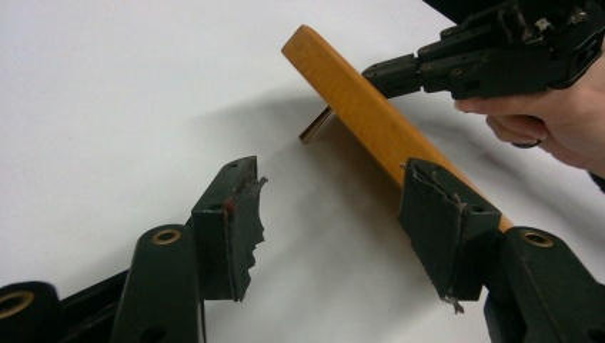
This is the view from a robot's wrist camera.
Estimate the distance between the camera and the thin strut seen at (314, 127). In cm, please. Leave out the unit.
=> 23.2
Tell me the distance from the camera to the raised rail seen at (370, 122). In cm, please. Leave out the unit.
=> 15.6
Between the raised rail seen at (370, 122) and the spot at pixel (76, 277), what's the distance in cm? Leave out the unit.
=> 15.8
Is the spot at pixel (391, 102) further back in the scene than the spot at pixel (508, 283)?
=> yes
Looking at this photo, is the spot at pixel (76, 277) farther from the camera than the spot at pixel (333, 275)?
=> no
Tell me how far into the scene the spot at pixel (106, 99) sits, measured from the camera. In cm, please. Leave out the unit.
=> 20.5
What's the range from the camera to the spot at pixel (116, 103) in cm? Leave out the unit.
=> 20.6
